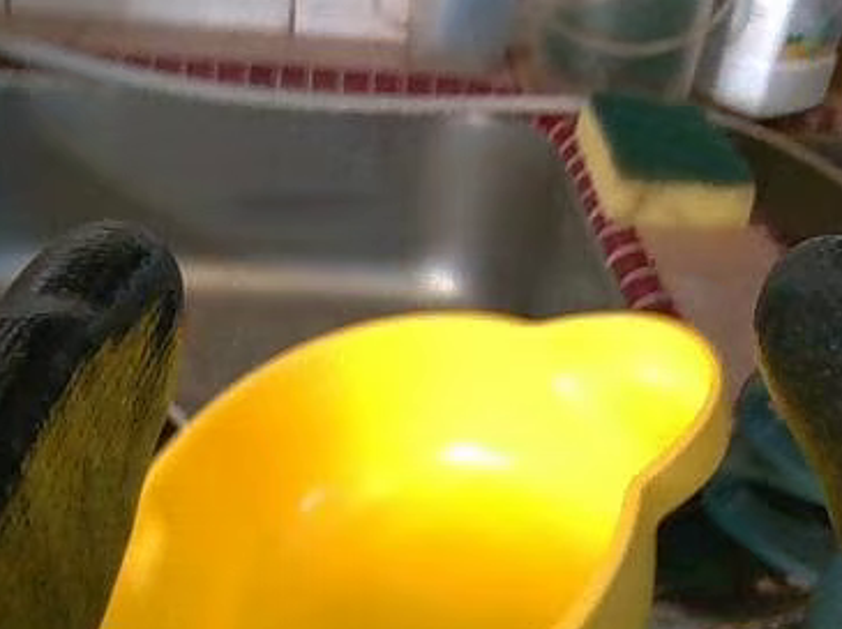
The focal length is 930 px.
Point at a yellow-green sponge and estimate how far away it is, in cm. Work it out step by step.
Pixel: (663, 169)
Opposite edges: (587, 162), (743, 162)
Apparent span = 743 - 587 = 156 px
Real span ~ 7.5 cm
Distance = focal length * real span / apparent span = 930 * 7.5 / 156 = 44.7 cm
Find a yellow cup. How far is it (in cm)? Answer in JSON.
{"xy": [391, 561], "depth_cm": 21.4}
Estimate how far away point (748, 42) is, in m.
0.548
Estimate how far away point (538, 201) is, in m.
0.527
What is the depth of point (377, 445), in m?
0.227
